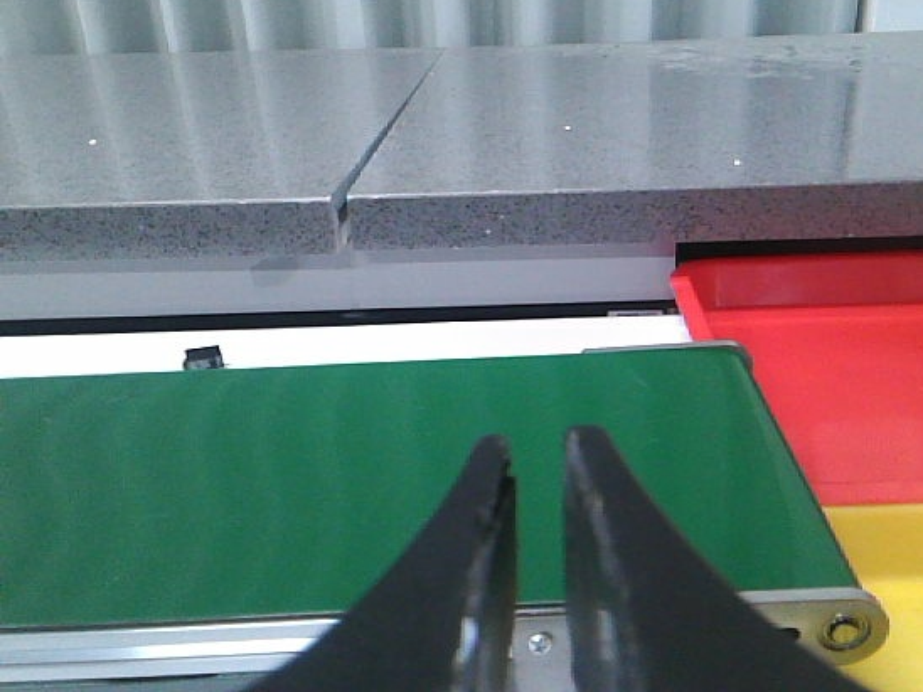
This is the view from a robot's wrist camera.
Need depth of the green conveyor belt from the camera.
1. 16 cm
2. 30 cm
2
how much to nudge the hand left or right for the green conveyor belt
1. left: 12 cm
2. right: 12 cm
1
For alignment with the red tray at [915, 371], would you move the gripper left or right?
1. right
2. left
1
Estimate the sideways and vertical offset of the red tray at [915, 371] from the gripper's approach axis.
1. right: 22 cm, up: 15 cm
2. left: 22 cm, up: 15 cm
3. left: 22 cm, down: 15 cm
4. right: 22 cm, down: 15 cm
4
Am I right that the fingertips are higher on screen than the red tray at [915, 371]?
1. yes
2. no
2
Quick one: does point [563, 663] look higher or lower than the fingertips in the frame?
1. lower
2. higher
1
